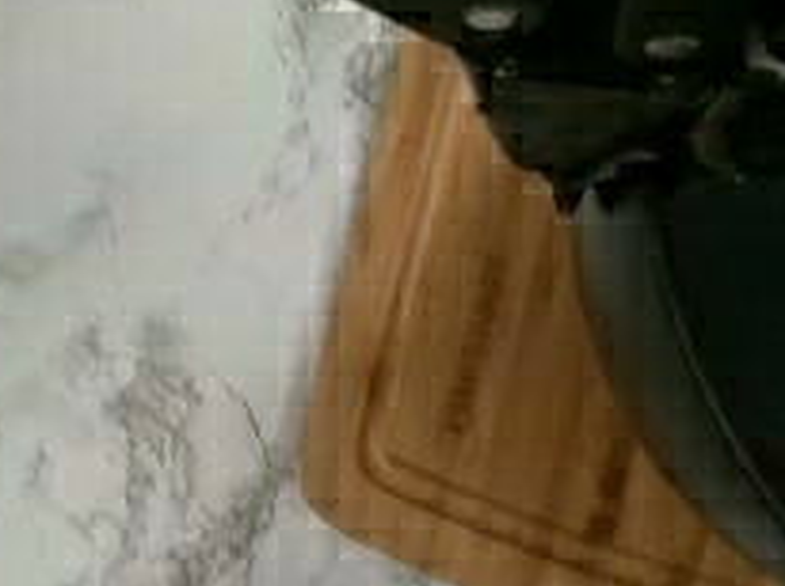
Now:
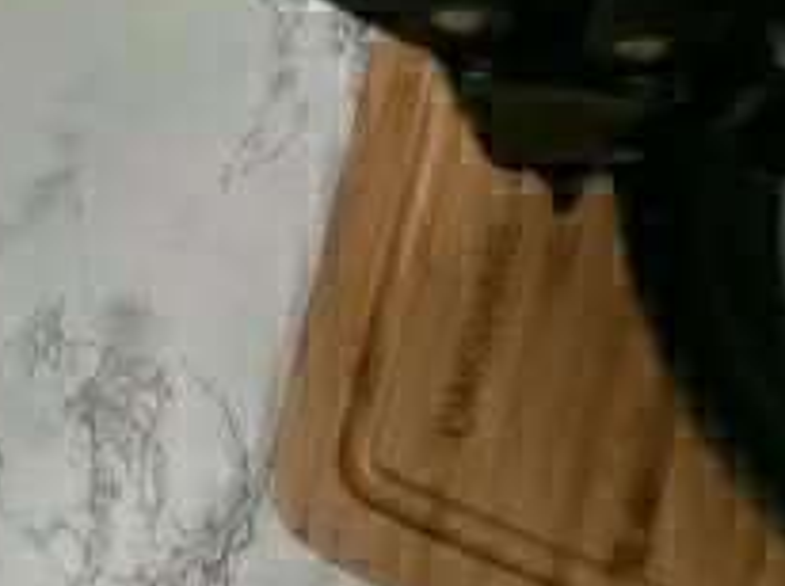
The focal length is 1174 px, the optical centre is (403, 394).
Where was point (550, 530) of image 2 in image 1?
[536, 508]
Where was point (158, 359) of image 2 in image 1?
[187, 369]
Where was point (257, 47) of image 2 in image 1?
[274, 102]
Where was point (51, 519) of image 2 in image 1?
[91, 508]
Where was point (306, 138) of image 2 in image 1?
[317, 181]
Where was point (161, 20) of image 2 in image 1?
[188, 78]
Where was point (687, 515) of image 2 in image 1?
[647, 492]
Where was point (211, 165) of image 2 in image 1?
[233, 202]
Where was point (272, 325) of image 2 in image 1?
[289, 339]
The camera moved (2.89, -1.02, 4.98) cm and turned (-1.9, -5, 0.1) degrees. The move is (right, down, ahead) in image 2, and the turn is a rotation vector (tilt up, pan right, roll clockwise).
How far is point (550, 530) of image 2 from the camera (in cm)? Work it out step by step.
In image 1: (536, 508)
Lens distortion: small
Without the rotation = (536, 508) rotated by (1.9, 5, -0.1) degrees = (641, 470)
Shift in x = 641 - 550 = 91 px
Pixels from centre = 641 - 403 = 238 px
Depth = (focal length * move right - pixels from centre * move ahead) / shift = (1174 * 2.89 - 238 * 4.98) / 91 = (3392.86 - 1185.24) / 91 = 2207.62 / 91 = 24.3 cm
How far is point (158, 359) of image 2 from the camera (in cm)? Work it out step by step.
In image 1: (187, 369)
Lens distortion: small
Without the rotation = (187, 369) rotated by (1.9, 5, -0.1) degrees = (291, 331)
Shift in x = 291 - 158 = 133 px
Pixels from centre = 291 - 403 = -112 px
Depth = (focal length * move right - pixels from centre * move ahead) / shift = (1174 * 2.89 - (-112) * 4.98) / 133 = (3392.86 - (-557.76)) / 133 = 3950.62 / 133 = 29.7 cm
